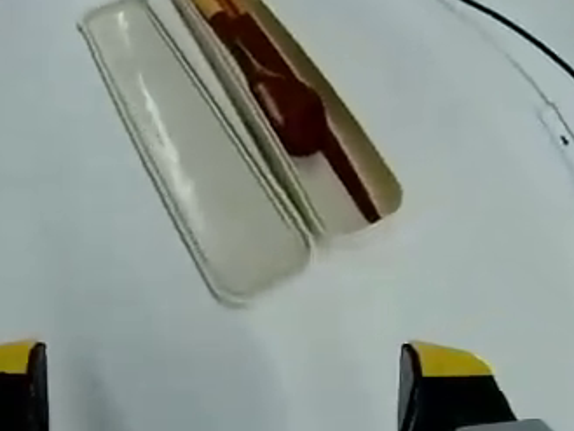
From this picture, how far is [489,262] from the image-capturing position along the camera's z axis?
0.706 feet

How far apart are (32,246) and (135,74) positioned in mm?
130

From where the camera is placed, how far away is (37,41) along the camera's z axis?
8.39 inches

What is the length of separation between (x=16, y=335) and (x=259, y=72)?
210mm

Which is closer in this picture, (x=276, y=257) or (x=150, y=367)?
(x=150, y=367)

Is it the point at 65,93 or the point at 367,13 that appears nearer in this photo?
the point at 65,93

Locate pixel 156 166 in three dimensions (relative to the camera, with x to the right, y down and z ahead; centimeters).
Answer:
(-7.2, -2.7, 19.4)

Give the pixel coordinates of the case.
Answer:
(290, 100)

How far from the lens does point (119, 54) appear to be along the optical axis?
0.219m

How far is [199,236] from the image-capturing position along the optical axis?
185 mm

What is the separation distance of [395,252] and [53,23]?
301mm

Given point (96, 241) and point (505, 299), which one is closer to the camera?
point (96, 241)

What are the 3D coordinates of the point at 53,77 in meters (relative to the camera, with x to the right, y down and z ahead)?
(-0.158, -0.095, 0.204)

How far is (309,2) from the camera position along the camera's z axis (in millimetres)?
276

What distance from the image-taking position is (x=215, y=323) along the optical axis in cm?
17.1

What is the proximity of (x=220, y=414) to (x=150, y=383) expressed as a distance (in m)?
0.036

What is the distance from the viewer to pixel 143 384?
6.03 inches

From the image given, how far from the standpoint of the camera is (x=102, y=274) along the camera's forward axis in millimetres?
168
